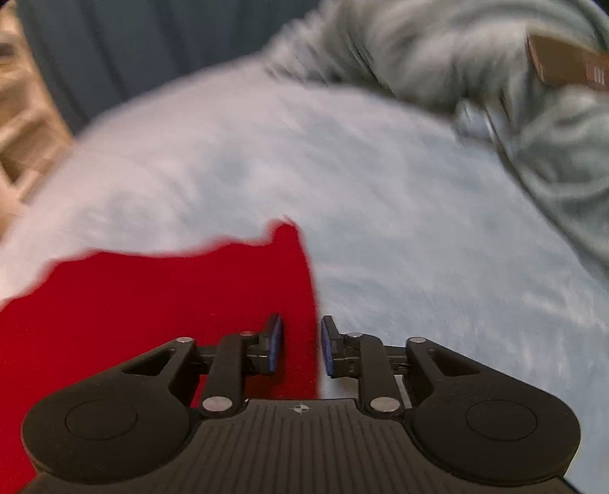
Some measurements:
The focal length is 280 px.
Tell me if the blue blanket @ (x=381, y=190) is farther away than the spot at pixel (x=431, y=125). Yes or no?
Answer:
No
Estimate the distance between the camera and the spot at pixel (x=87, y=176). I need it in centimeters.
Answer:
53.8 centimeters
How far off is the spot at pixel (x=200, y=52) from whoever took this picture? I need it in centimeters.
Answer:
88.7 centimeters
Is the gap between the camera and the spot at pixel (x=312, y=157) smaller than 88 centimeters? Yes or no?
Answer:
Yes
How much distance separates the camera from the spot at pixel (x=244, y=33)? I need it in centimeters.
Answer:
86.5 centimeters
